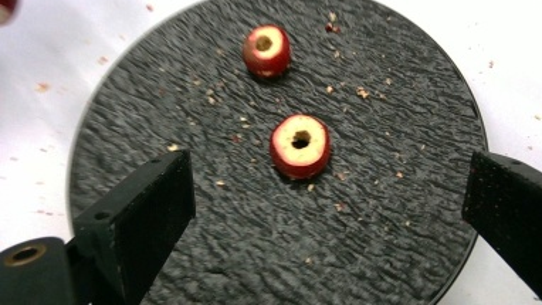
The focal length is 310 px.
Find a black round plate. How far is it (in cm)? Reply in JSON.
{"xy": [362, 240], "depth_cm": 14.1}
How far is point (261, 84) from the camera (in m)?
0.19
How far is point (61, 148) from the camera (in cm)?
18.6
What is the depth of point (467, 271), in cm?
14.5
